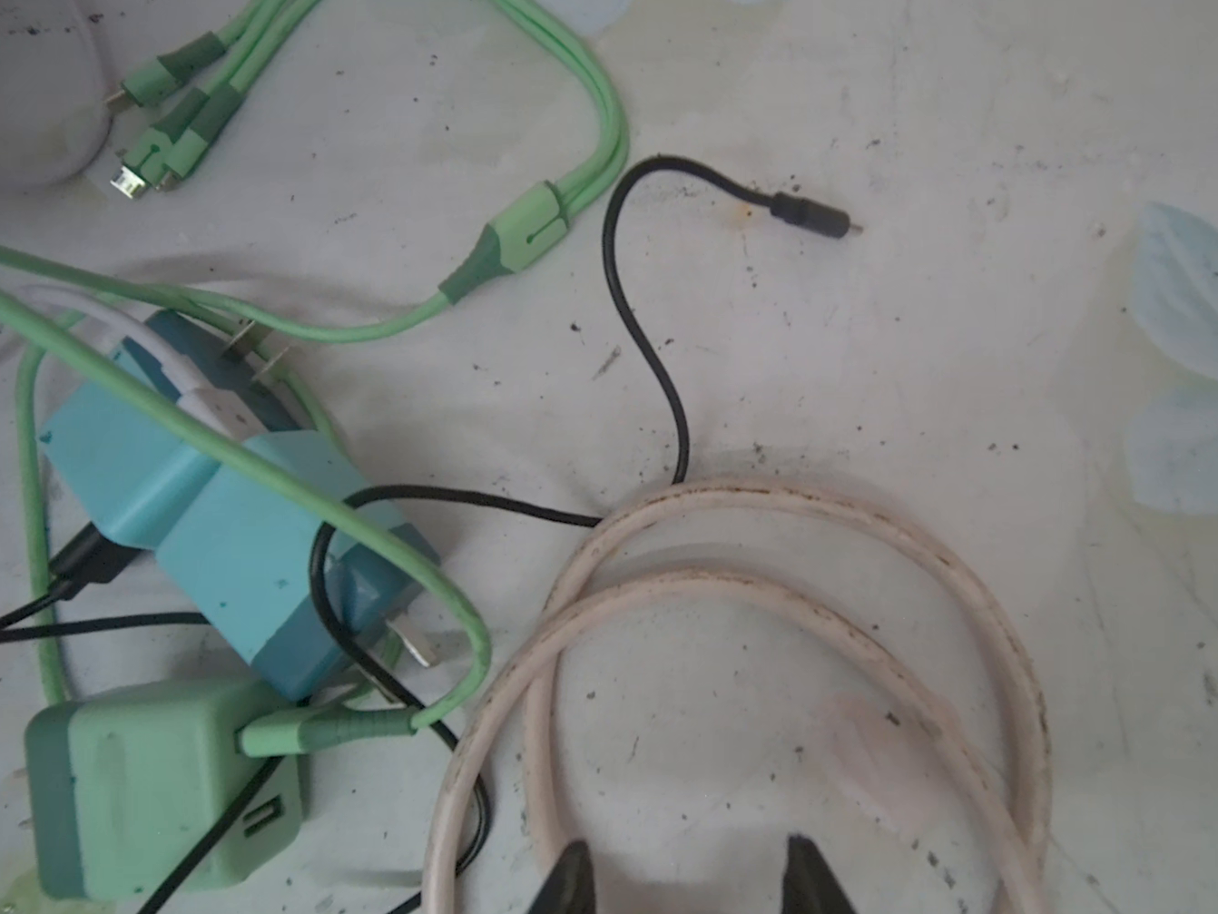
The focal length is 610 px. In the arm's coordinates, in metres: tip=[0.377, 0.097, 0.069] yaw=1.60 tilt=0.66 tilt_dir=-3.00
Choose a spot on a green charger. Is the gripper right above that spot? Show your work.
Green charger: at (156, 788)
Spot straight below the gripper: (701, 787)
Error right in the picture ≈ -0.116 m
Error up in the picture ≈ 0.004 m
Picture right, in the arm's axes = (cos(yaw), sin(yaw)) = (cos(1.60), sin(1.60)) = (-0.029, 1.000)
Picture up, in the arm's axes = (-sin(yaw), cos(yaw)) = (-1.000, -0.029)
Move = error right × picture right + error up × picture up = -0.116 × (-0.029, 1.000) + 0.004 × (-1.000, -0.029) = (-0.001, -0.116) m
Goal = tip + move = (0.377, 0.097) + (-0.001, -0.116) = (0.376, -0.019) m
Distance to move = √((-0.001)² + (-0.116)²) = 0.116 m
Lined up (within 0.02 m)? 0.116 ≥ 0.02, so no
